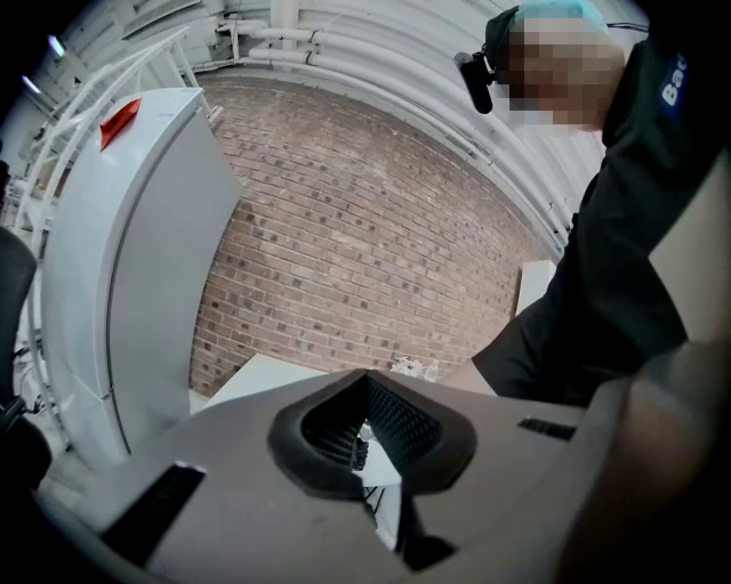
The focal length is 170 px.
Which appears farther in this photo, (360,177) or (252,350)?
(360,177)

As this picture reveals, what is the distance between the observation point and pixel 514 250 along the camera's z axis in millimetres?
1319

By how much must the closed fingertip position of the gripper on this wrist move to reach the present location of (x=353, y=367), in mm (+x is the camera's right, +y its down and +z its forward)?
(-76, 379, 791)

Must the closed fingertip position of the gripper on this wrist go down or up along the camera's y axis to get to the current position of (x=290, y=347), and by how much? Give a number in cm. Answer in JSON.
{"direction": "down", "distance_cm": 24.0}

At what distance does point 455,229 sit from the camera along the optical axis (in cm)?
109.2

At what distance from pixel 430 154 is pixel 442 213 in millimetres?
499

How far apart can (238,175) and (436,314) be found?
1436 millimetres

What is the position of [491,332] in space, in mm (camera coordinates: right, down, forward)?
(1033, 353, 1212)

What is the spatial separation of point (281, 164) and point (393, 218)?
711mm

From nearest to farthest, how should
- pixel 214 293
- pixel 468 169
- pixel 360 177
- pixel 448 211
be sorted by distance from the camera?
pixel 214 293, pixel 360 177, pixel 448 211, pixel 468 169

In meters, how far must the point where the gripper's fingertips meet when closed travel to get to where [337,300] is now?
0.78

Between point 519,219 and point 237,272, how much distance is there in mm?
2422

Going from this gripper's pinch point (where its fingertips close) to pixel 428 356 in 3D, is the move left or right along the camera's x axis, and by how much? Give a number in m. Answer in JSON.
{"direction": "right", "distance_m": 0.399}

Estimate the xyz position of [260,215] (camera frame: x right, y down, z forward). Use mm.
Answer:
(-535, -383, 763)

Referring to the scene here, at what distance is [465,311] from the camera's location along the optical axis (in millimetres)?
1118

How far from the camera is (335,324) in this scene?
0.87 m

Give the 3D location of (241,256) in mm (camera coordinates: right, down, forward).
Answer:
(-617, -168, 742)

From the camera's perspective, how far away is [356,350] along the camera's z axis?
2.971 ft

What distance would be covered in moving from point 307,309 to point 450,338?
93.1 centimetres

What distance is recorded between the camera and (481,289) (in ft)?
3.82

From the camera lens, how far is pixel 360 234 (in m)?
0.91

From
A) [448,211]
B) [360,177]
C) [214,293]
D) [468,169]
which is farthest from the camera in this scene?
[468,169]

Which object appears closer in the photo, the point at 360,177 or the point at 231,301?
the point at 231,301

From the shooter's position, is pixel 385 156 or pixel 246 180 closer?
pixel 246 180

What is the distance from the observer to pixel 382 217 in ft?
3.08

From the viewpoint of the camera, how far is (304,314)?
830mm

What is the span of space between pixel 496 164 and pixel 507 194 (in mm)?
410
